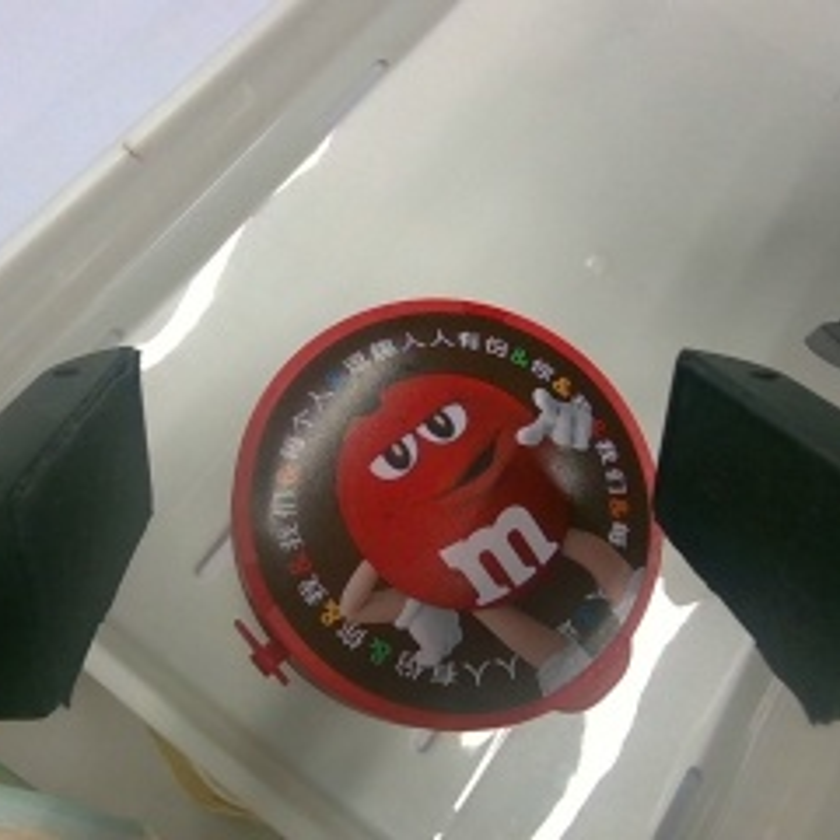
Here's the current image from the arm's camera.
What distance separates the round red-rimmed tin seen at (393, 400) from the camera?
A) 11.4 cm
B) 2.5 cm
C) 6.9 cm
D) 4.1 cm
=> A) 11.4 cm
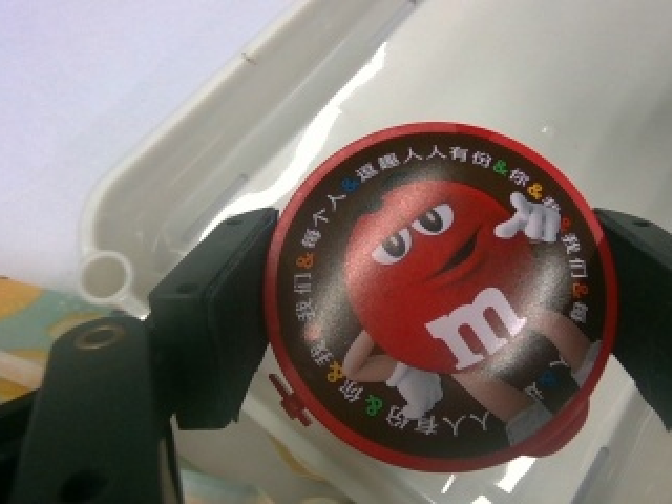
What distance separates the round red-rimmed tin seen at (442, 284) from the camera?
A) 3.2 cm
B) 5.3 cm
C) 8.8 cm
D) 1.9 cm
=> C) 8.8 cm
